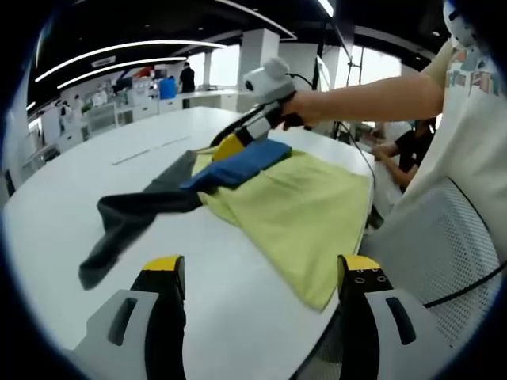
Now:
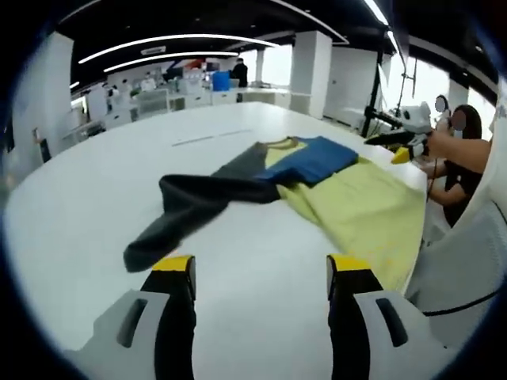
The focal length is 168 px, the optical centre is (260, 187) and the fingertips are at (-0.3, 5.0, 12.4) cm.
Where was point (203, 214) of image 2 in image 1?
[134, 229]
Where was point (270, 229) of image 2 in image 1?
[191, 236]
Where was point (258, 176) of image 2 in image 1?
[181, 185]
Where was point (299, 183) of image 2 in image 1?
[220, 187]
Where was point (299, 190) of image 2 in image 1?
[219, 194]
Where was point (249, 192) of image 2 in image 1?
[173, 203]
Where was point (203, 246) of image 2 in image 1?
[137, 258]
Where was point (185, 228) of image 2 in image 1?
[121, 245]
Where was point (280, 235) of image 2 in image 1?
[200, 240]
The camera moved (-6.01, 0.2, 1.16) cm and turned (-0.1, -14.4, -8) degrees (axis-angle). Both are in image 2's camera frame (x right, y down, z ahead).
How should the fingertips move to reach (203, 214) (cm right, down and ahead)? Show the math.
Same point in image 1: (134, 229)
Lens distortion: too large to triangulate
Depth by eye: about 21.5 cm
Right of the camera: about -7.7 cm
Down from the camera: about 3.6 cm
Offset = (right, down, depth) - fingertips = (-7.7, 3.6, 21.5) - (-0.3, 5.0, 12.4) = (-7.4, -1.4, 9.1) cm
Would closing now pinch that exact spot? no
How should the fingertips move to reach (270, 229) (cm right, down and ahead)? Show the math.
Same point in image 1: (191, 236)
Lens distortion: too large to triangulate
Depth by eye: about 21.2 cm
Right of the camera: about 1.3 cm
Down from the camera: about 5.5 cm
Offset = (right, down, depth) - fingertips = (1.3, 5.5, 21.2) - (-0.3, 5.0, 12.4) = (1.6, 0.5, 8.8) cm
Would closing now pinch that exact spot? no
